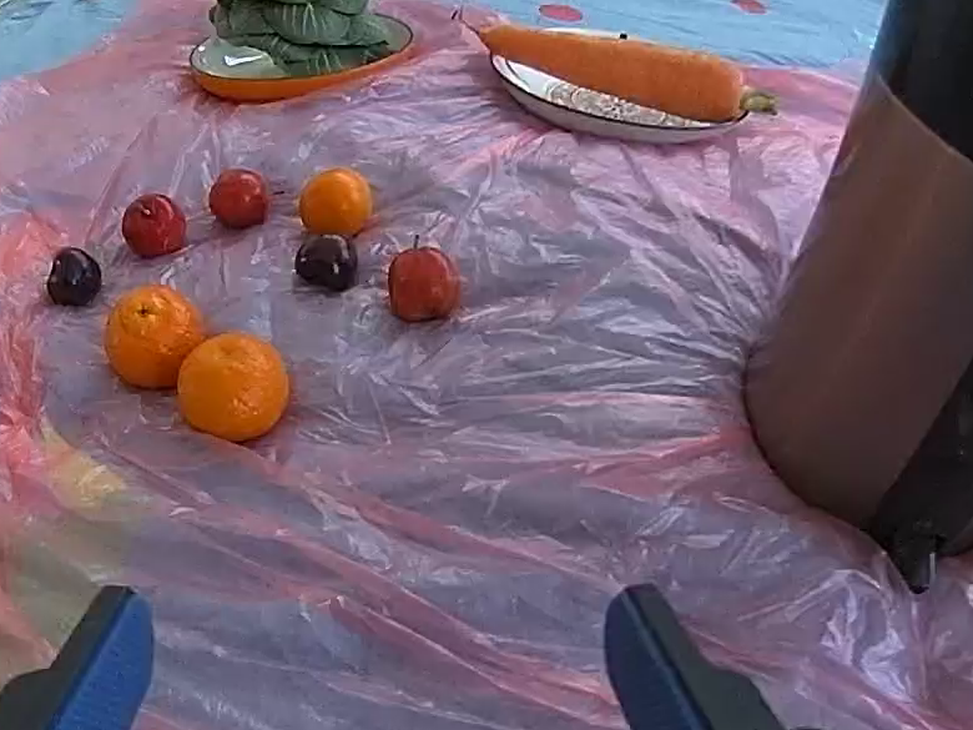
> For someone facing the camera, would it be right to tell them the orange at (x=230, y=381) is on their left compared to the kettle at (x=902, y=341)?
no
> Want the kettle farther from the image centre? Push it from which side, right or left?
left
